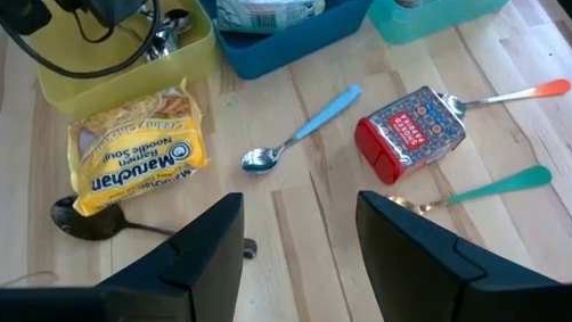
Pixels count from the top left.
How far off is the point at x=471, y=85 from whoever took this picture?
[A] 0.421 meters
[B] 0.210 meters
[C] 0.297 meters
A

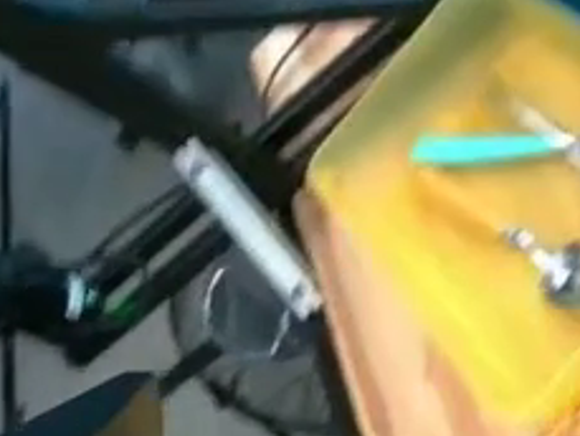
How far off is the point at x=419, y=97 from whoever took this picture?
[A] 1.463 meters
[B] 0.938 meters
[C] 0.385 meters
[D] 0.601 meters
D

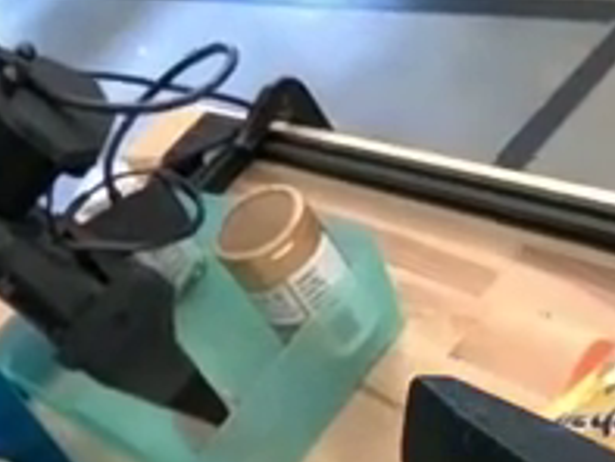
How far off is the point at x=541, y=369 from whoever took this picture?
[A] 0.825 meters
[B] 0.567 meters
B

